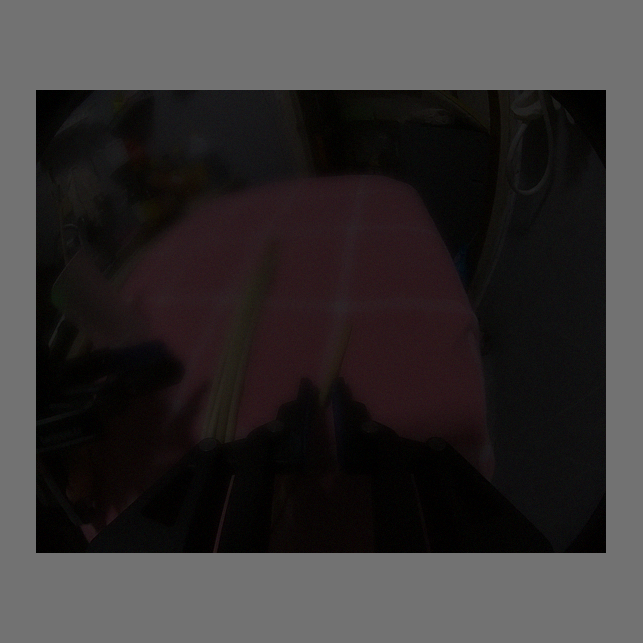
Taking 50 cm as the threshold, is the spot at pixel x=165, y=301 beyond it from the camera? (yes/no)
no
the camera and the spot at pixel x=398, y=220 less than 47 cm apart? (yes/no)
yes
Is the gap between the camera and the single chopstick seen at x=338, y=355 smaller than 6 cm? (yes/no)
no
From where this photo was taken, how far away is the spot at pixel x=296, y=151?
55.0 cm
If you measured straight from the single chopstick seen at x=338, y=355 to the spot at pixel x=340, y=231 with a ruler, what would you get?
14.4 cm
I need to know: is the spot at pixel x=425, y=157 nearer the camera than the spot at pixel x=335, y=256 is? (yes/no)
no
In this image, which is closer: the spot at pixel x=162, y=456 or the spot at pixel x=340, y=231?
the spot at pixel x=162, y=456
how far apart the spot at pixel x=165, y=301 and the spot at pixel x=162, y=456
18.0 cm
